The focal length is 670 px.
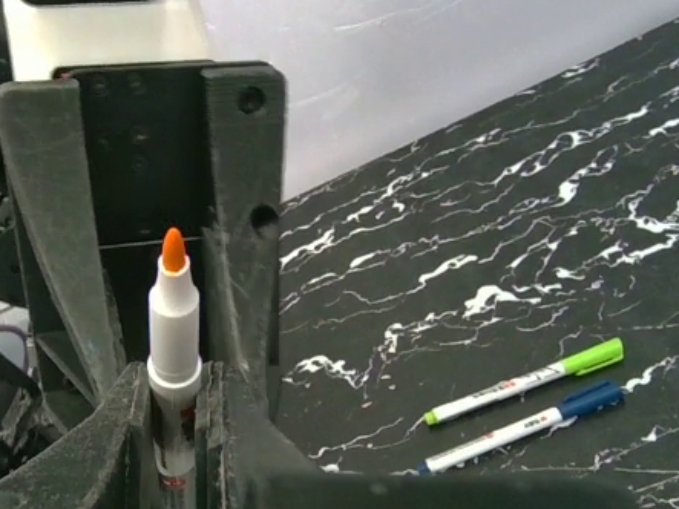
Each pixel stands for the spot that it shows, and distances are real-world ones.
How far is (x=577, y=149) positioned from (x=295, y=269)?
0.929 ft

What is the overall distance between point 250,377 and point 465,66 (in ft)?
2.192

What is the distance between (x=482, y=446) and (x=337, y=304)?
20.0 cm

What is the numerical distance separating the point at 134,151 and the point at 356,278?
17.83 inches

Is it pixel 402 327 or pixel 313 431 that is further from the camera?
pixel 402 327

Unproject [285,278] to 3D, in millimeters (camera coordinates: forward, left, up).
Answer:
(661, 55, -24)

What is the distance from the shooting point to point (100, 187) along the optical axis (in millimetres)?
187

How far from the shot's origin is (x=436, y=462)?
460 mm

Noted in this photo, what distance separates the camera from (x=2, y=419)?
457 millimetres

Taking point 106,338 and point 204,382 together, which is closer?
point 204,382

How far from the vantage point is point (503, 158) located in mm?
694

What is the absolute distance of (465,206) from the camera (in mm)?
658

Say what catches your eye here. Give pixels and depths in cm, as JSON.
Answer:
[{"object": "blue-capped pen", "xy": [524, 426], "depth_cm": 46.0}, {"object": "green-capped pen", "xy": [524, 380], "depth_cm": 48.7}, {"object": "white pen", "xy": [172, 370], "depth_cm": 12.0}]

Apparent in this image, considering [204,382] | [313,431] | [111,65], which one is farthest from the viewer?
[313,431]

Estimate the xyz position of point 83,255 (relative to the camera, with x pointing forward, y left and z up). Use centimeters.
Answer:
(16.4, 6.6, 0.0)

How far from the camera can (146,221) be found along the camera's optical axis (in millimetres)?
195

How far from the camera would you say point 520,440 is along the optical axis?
1.521 feet

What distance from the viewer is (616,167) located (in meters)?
0.635
